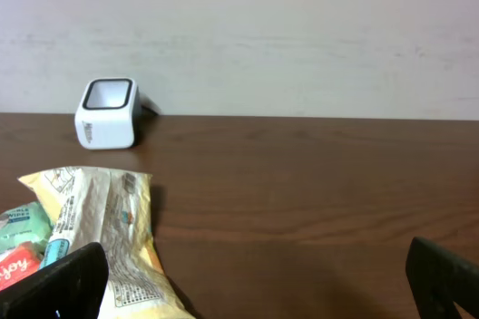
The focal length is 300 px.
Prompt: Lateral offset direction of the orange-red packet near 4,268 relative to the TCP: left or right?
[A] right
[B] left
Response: B

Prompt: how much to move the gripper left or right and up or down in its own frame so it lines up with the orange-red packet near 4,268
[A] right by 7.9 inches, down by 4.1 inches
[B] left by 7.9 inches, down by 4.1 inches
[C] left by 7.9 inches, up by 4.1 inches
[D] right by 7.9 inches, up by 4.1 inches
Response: B

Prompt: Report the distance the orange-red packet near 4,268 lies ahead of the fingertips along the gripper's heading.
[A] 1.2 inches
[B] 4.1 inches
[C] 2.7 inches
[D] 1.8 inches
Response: B

